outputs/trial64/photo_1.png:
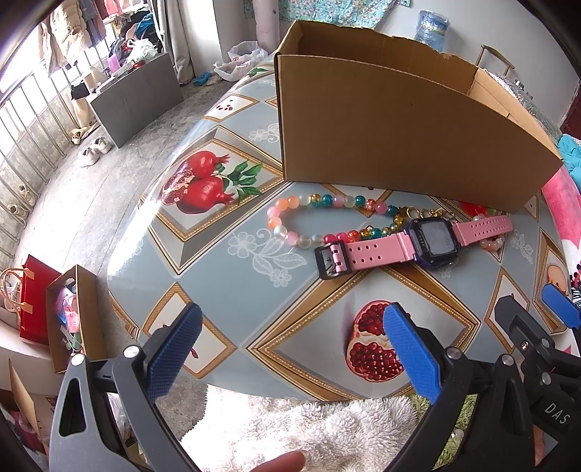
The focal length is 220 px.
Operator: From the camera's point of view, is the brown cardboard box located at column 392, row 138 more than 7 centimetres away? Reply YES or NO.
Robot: YES
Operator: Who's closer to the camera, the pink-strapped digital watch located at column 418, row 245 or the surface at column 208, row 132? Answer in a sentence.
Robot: The pink-strapped digital watch located at column 418, row 245 is closer to the camera.
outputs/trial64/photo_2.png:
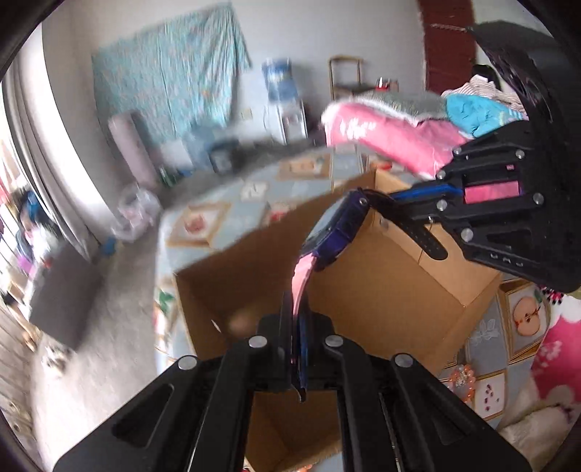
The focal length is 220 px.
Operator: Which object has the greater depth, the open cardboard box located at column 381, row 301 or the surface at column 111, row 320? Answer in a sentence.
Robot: The surface at column 111, row 320 sits farther back.
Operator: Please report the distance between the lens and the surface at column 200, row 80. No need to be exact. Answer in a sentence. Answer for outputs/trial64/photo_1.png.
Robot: It's about 120 centimetres away.
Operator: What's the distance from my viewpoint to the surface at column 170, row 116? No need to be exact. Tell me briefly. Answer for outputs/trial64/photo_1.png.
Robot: 105 centimetres.
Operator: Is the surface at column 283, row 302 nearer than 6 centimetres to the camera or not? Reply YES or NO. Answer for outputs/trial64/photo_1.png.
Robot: NO
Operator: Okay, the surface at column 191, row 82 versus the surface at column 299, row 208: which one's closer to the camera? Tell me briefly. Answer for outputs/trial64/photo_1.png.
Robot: The surface at column 299, row 208, it seems.
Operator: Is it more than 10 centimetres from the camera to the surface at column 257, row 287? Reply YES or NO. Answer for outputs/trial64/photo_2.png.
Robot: YES
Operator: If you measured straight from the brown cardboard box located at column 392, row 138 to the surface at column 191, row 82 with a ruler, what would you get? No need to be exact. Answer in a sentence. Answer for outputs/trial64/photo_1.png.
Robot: I get 184 centimetres.
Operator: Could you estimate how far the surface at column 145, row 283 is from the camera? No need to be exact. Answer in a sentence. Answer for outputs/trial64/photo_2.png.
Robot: It's 98 centimetres away.
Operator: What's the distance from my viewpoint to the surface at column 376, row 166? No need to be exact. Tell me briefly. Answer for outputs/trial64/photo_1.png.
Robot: Looks like 17 centimetres.
